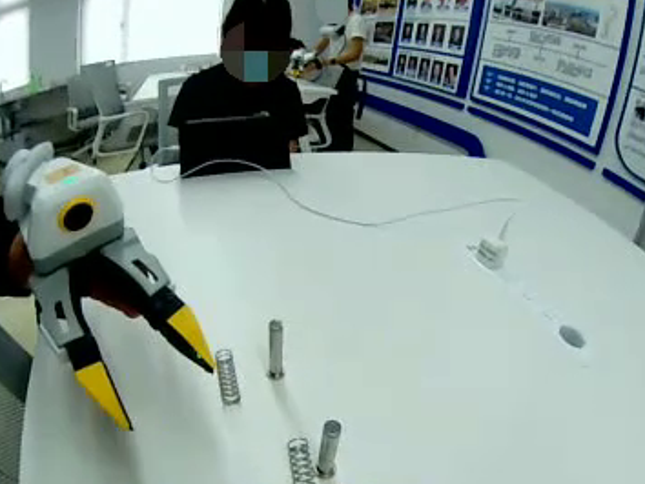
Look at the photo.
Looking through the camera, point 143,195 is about 65 cm away.
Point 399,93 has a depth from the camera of 361 cm.
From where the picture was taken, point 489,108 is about 255 cm away.
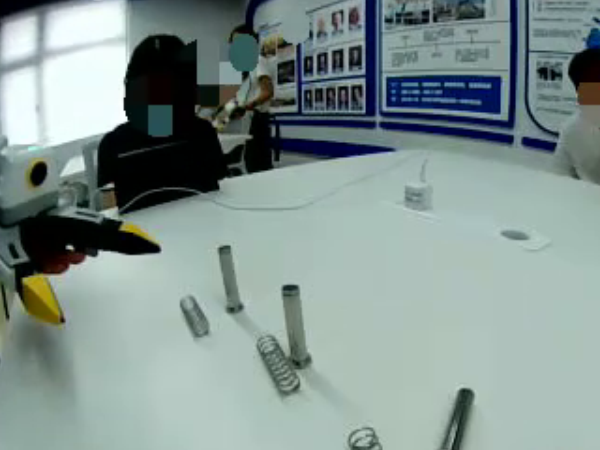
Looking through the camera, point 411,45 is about 260 cm away.
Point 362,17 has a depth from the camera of 297 cm.
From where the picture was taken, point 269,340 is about 27 cm away.
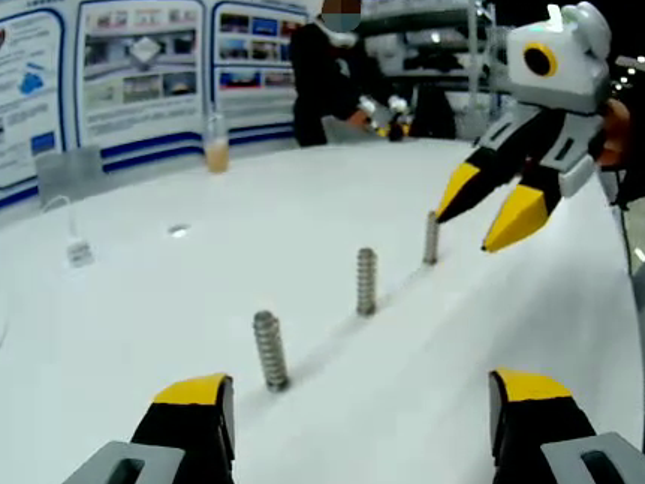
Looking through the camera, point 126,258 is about 39 cm away.
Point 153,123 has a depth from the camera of 183 cm.
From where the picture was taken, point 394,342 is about 23 cm away.
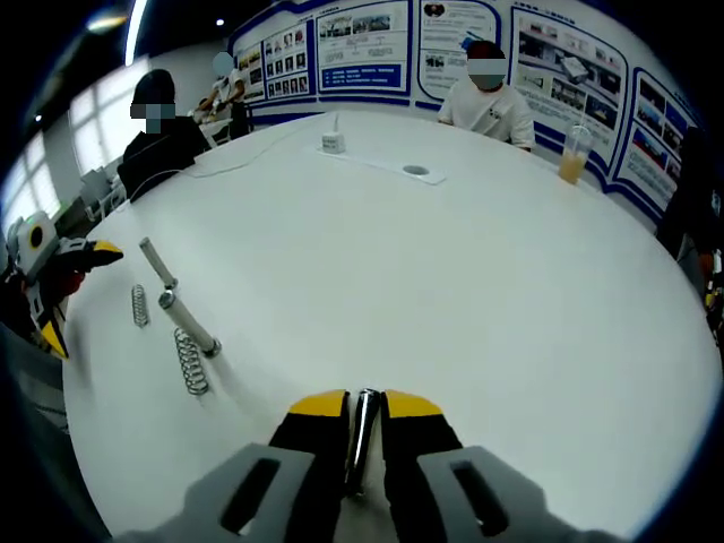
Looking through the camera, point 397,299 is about 17 cm away.
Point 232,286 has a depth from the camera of 18 cm.
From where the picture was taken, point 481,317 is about 16 cm away.
